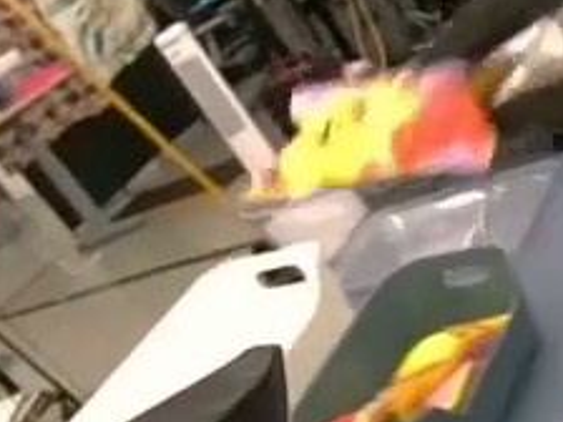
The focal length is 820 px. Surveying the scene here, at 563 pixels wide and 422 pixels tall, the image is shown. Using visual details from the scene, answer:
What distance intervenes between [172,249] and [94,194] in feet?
3.785

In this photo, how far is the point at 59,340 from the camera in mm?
4183

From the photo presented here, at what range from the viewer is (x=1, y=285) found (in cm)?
520.2

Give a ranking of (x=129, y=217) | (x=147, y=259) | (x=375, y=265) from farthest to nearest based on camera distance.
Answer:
(x=129, y=217), (x=147, y=259), (x=375, y=265)

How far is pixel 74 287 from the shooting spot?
484.5cm

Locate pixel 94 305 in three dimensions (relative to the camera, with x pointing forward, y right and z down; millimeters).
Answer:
(4380, -925, 485)

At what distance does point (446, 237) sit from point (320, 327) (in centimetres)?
14.8

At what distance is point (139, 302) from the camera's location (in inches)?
157.40

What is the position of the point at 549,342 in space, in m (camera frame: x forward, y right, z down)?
(0.465, 0.159, 0.079)

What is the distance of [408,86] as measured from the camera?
0.729 feet

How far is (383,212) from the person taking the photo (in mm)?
774

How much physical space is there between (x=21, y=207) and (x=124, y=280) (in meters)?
1.194

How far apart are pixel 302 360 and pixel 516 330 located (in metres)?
0.155

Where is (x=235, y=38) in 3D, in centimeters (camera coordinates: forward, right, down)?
(477.0, -23.8, -96.7)

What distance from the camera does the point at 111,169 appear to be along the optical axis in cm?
544.4

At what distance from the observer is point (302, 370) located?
0.546 meters

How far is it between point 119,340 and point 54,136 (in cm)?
197.6

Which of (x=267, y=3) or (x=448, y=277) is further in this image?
(x=267, y=3)

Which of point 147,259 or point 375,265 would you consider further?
point 147,259

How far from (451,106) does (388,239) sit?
50.1cm

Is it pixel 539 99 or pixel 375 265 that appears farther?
pixel 375 265

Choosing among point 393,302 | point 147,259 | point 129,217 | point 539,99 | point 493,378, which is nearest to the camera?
point 539,99

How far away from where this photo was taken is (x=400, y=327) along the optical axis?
520 mm
